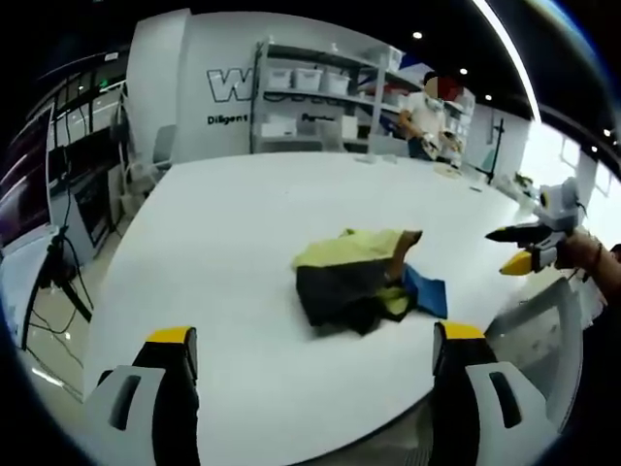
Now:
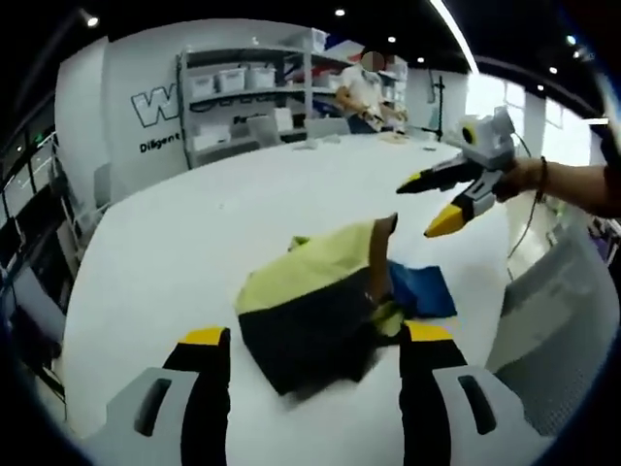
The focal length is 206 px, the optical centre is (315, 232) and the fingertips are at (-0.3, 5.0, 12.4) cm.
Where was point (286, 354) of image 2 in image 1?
[324, 297]
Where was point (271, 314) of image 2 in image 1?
[321, 270]
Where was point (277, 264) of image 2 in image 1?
[332, 241]
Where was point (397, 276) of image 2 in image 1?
[410, 275]
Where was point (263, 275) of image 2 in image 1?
[321, 245]
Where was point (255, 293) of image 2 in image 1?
[313, 255]
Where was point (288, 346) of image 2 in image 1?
[327, 292]
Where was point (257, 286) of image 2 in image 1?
[315, 251]
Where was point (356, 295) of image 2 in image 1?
[379, 272]
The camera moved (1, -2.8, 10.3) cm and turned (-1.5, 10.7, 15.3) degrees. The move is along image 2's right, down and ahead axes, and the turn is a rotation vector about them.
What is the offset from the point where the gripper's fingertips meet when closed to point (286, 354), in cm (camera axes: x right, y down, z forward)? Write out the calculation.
Same point in image 1: (324, 297)
Lens distortion: too large to triangulate
Depth ≈ 15.0 cm
Right of the camera ≈ -2.4 cm
Down from the camera ≈ 10.2 cm
From the fingertips = (right, down, depth) - fingertips = (-2.4, 10.2, 15.0) - (-0.3, 5.0, 12.4) = (-2.1, 5.2, 2.6) cm
Is that point where the fingertips would close? no
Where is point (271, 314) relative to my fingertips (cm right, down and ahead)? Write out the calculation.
Same point in image 1: (321, 270)
Lens distortion: too large to triangulate
Depth ≈ 17.3 cm
Right of the camera ≈ -4.0 cm
Down from the camera ≈ 7.3 cm
From the fingertips = (right, down, depth) - fingertips = (-4.0, 7.3, 17.3) - (-0.3, 5.0, 12.4) = (-3.7, 2.3, 4.9) cm
Is that point where the fingertips would close? no
